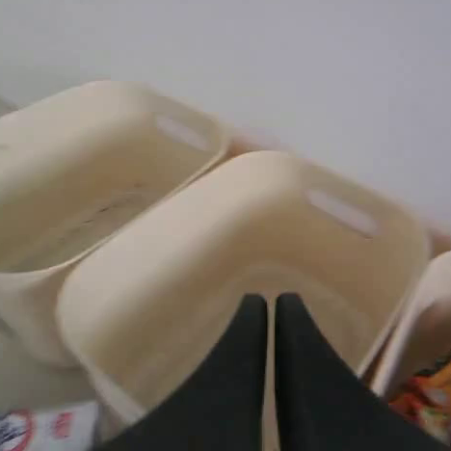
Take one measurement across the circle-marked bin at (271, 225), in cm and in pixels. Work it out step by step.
Physical size ≈ 25.3 cm
Opposite edges: (58, 317), (426, 236)
Apparent size = sqrt((426 - 58)^2 + (317 - 236)^2) = 377 px
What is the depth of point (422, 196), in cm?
36.2
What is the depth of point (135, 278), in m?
0.358
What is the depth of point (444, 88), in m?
0.302
